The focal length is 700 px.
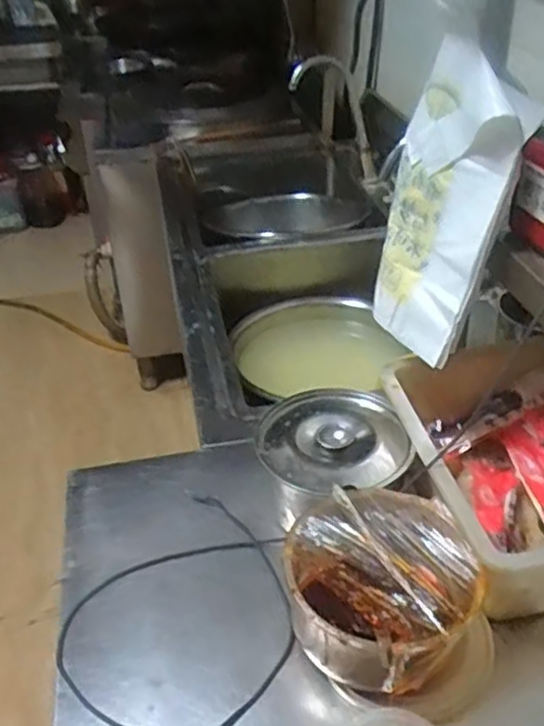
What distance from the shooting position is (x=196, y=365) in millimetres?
1123

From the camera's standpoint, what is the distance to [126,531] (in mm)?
819

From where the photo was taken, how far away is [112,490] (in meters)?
0.877

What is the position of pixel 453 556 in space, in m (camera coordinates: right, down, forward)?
(0.171, 0.182, 0.649)

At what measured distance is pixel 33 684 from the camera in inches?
61.52

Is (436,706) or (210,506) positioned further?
(210,506)

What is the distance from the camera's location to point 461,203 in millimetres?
708

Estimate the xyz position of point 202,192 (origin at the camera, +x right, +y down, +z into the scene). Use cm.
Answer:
(-20.7, -50.8, 211.8)

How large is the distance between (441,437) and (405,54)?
1.498 m

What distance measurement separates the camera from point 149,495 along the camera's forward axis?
869 millimetres

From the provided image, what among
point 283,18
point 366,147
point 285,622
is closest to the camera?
point 285,622

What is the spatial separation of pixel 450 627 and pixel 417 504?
0.136 m

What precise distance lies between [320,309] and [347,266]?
121mm

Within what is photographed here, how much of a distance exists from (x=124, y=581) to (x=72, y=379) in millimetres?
1951

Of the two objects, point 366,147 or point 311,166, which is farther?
point 311,166

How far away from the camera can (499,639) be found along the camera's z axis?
0.687m

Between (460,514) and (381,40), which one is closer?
(460,514)

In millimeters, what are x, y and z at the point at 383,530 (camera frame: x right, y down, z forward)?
(109, 162, 673)

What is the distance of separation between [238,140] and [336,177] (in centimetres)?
34.3

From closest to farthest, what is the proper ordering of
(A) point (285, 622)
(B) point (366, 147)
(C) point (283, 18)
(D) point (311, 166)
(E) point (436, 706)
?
(E) point (436, 706), (A) point (285, 622), (B) point (366, 147), (D) point (311, 166), (C) point (283, 18)

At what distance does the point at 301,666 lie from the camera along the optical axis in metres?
0.663

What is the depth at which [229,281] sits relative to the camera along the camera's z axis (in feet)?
5.077

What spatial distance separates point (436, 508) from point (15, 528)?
1655 mm
